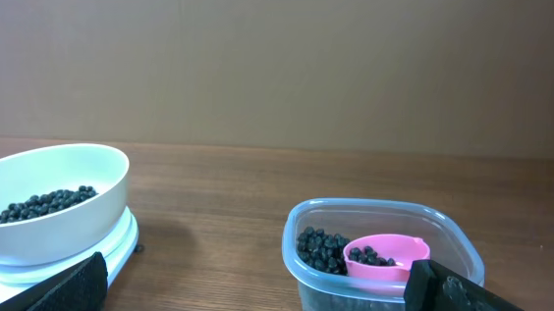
Estimate how far from the lens the scale near <124, 241> is.
Roughly 34.2 centimeters from the viewpoint.
What's the range from the camera to the tub near <394, 305>?
About 24.3 centimeters.
Give an estimate of the distance between the point at <319, 298> and the bowl near <49, 226>.
Around 23.3 centimeters.
